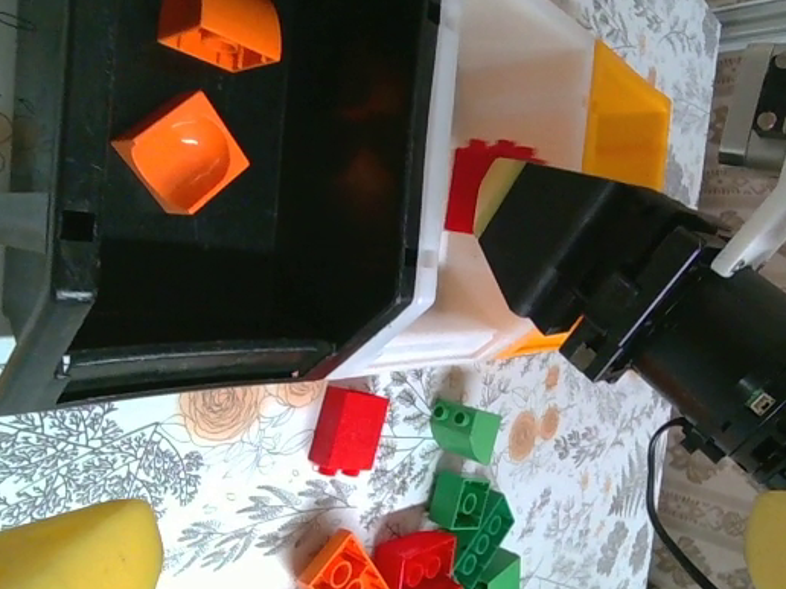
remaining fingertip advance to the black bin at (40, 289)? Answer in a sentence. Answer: The gripper's remaining advance to be level with the black bin at (40, 289) is 2.2 in.
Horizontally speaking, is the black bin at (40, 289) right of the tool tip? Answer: no
